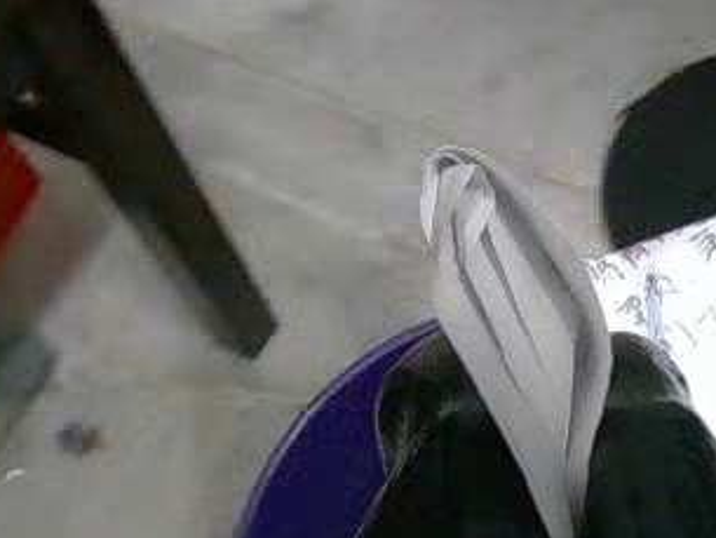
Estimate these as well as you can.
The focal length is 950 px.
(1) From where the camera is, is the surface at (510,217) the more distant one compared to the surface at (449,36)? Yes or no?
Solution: no
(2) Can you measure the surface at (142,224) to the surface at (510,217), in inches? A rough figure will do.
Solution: roughly 21 inches
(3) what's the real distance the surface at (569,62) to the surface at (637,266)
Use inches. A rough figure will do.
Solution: roughly 29 inches
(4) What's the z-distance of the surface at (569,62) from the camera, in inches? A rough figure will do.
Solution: roughly 32 inches
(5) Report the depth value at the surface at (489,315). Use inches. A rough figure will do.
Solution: roughly 3 inches
